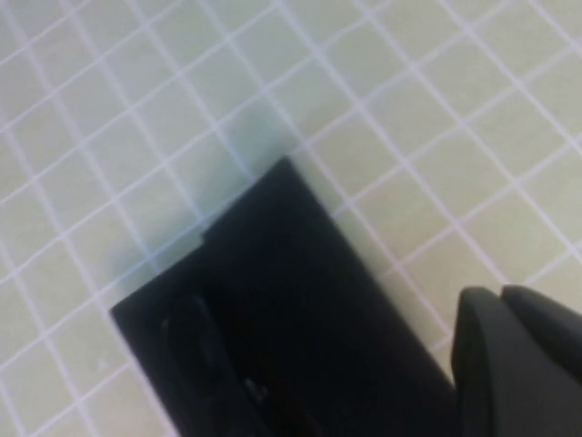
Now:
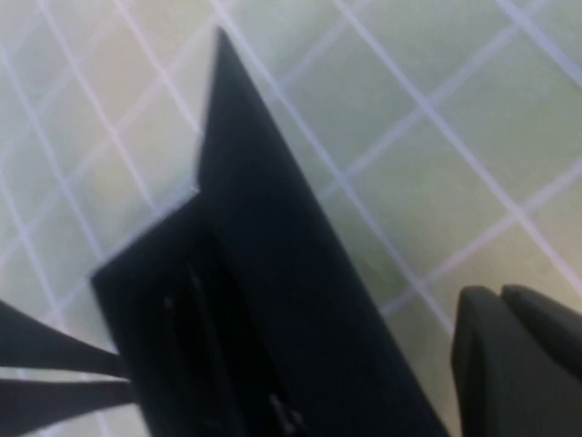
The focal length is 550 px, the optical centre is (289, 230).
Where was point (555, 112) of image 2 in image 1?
[419, 209]
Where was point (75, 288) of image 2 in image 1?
[70, 315]
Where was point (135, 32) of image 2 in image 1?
[132, 125]
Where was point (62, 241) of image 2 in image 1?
[56, 278]
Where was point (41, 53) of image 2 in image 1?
[37, 127]
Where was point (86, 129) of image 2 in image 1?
[83, 192]
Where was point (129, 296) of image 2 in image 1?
[153, 314]
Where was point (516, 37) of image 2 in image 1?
[399, 166]
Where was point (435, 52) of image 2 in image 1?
[353, 168]
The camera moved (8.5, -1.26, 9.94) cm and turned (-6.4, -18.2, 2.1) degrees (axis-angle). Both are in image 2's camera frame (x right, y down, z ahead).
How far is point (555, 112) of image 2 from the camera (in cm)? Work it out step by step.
Same point in image 1: (419, 209)
Lens distortion: small
Corrected for the turn = (419, 209) rotated by (6.4, 18.2, -2.1) degrees = (627, 130)
Disparity in x = 627 - 555 = 72 px
Pixels from centre = 627 - 289 = 338 px
Depth = (focal length · move right - pixels from centre · move ahead) / disparity = (550 · 8.5 - 338 · 9.94) / 72 = (4675 - 3359.72) / 72 = 1315.28 / 72 = 18.3 cm
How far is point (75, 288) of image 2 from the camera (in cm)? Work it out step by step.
Same point in image 1: (70, 315)
Lens distortion: small
Corrected for the turn = (70, 315) rotated by (6.4, 18.2, -2.1) degrees = (258, 253)
Disparity in x = 258 - 75 = 183 px
Pixels from centre = 258 - 289 = -31 px
Depth = (focal length · move right - pixels from centre · move ahead) / disparity = (550 · 8.5 - (-31) · 9.94) / 183 = (4675 - (-308.14)) / 183 = 4983.14 / 183 = 27.2 cm
